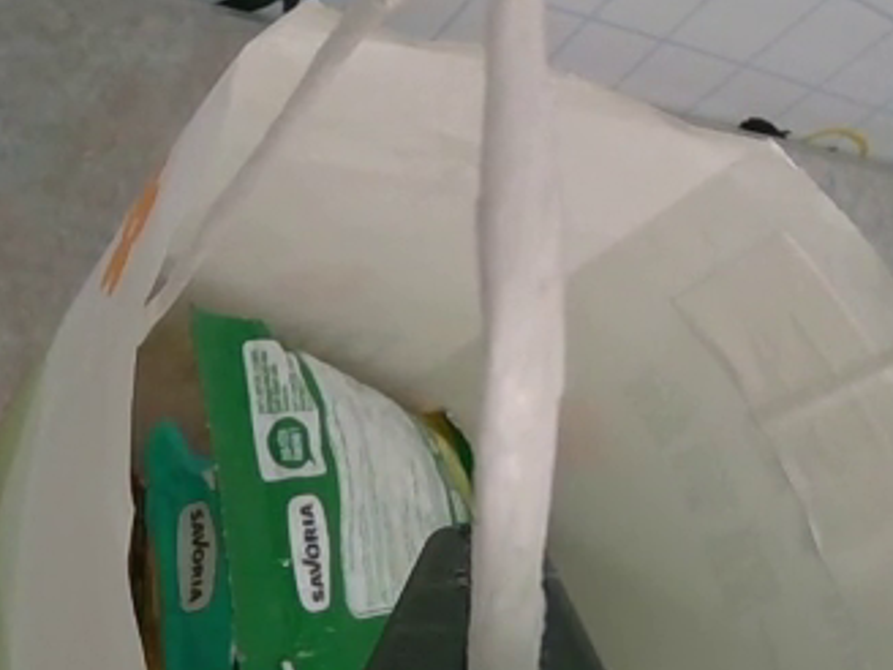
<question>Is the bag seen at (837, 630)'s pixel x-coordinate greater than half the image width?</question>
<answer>yes</answer>
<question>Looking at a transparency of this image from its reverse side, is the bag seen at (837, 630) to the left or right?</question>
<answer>left</answer>
